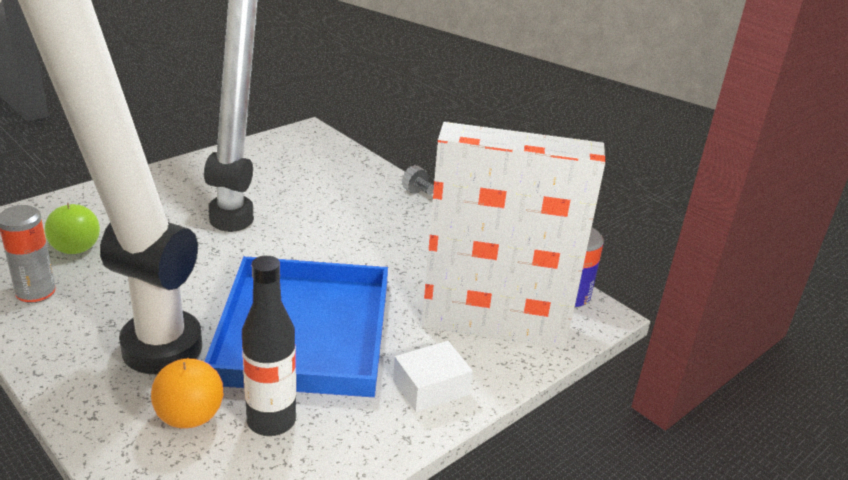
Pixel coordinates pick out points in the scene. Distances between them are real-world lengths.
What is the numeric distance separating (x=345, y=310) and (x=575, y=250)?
34.4 cm

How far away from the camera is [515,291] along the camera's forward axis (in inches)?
44.91

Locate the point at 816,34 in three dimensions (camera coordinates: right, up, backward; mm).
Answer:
(785, 411, -1684)

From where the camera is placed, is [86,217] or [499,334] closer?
[499,334]

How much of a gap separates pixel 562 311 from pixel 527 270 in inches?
3.19

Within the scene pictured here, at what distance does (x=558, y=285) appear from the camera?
1125 mm

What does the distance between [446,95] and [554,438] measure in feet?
7.037

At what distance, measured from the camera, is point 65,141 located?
128.74 inches

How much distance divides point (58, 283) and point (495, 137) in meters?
0.671

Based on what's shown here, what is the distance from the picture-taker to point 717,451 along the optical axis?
2.136 metres

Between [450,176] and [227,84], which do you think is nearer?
[450,176]

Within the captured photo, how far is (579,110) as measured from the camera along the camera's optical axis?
3.879m

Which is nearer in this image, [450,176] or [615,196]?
[450,176]

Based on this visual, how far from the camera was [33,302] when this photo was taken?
1176 millimetres

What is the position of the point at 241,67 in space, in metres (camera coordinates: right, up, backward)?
(-0.277, 0.262, -1.279)

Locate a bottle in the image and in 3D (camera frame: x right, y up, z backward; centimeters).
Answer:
[269, 354], at (-17.2, -12.7, -93.6)

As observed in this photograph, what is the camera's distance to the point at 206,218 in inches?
55.04

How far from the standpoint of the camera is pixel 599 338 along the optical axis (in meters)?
1.206
